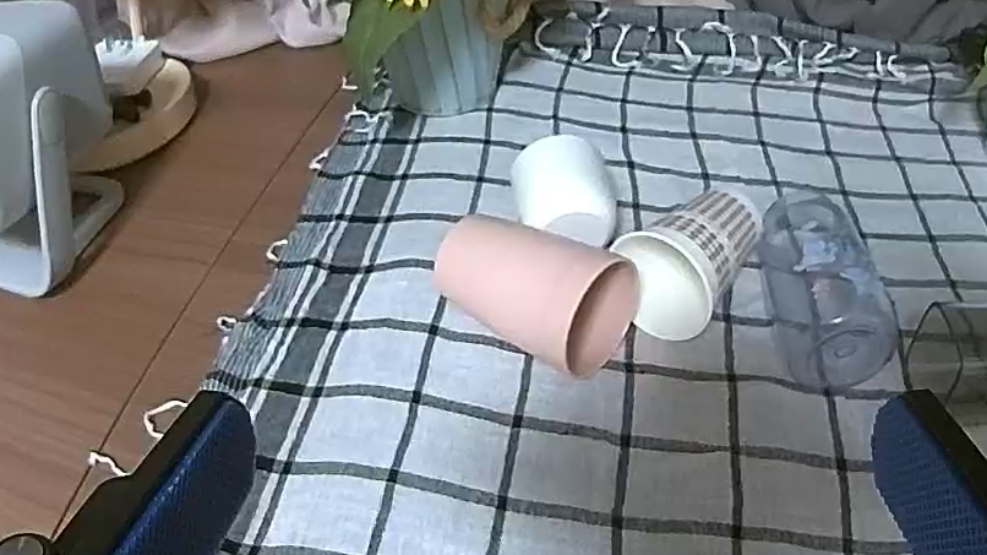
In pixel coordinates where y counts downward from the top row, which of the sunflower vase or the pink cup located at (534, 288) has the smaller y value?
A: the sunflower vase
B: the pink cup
A

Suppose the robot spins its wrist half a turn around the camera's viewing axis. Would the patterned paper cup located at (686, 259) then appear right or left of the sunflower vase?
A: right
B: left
B

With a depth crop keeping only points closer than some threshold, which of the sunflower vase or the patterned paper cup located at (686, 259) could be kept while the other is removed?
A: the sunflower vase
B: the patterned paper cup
B

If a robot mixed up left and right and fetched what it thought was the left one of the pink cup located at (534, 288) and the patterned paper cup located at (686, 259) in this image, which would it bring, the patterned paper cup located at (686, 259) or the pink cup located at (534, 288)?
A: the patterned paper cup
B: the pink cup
A

